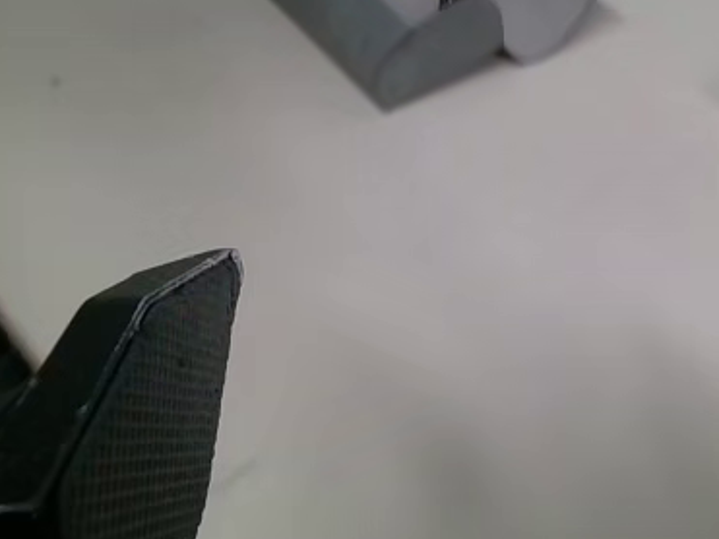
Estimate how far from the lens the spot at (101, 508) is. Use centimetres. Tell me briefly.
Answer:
The range from the camera to the spot at (101, 508) is 6.5 cm.
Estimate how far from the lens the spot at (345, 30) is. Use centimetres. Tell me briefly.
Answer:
The range from the camera to the spot at (345, 30) is 28.8 cm.
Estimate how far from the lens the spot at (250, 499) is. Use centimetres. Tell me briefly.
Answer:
The range from the camera to the spot at (250, 499) is 18.0 cm.
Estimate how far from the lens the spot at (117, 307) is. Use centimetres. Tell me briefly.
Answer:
The range from the camera to the spot at (117, 307) is 7.8 cm.
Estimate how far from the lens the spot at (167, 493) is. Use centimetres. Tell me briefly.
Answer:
The range from the camera to the spot at (167, 493) is 7.7 cm.
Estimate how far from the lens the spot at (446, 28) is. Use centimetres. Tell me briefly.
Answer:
The range from the camera to the spot at (446, 28) is 28.0 cm.
